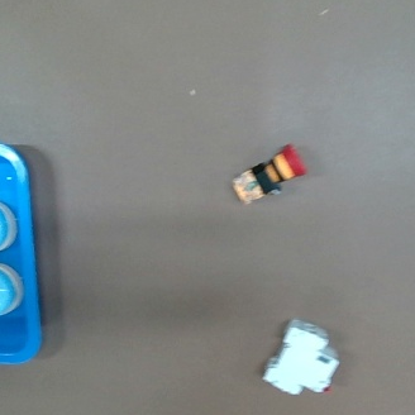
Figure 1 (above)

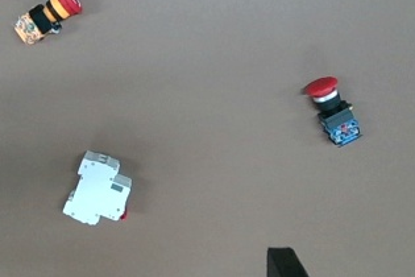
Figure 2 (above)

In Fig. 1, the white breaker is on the right.
